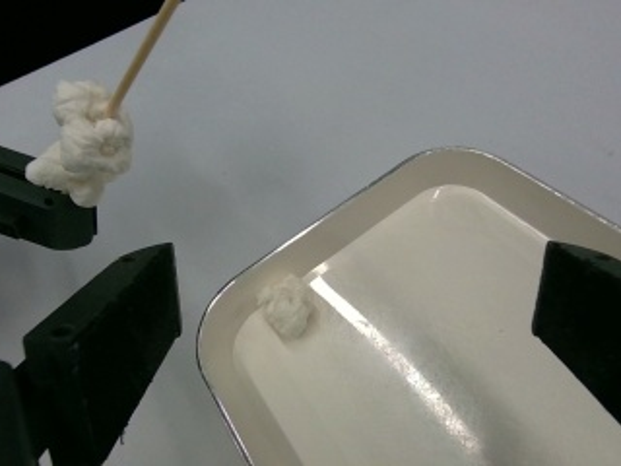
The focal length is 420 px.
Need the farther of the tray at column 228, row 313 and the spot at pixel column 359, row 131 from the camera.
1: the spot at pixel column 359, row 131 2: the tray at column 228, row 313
1
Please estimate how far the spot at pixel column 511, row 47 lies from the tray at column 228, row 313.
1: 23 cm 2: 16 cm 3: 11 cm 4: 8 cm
1
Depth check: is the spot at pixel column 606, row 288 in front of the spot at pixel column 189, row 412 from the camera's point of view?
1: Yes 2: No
1
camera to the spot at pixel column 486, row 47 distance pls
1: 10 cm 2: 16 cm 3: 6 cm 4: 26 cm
4
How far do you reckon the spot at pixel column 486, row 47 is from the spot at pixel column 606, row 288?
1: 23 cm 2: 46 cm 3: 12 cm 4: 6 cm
1
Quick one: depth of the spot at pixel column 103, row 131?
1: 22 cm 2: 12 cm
2
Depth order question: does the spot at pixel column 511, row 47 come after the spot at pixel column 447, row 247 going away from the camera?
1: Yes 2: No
1
